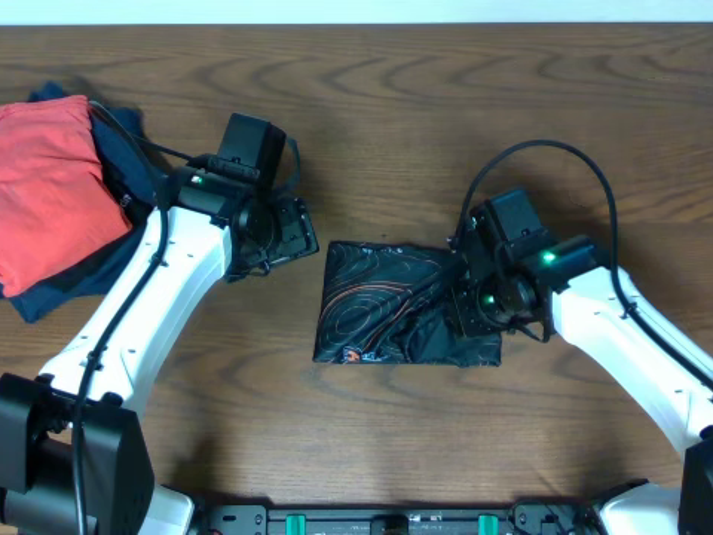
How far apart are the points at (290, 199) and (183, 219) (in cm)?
21.5
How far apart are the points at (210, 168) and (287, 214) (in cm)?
13.3
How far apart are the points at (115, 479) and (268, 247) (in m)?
0.33
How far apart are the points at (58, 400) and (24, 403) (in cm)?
2.5
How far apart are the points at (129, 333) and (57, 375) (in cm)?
5.3
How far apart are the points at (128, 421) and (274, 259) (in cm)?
34.1
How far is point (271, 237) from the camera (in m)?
0.70
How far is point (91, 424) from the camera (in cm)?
41.5
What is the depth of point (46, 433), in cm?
48.6
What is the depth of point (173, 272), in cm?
50.5
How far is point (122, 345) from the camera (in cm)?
45.8
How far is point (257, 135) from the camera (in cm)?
62.6
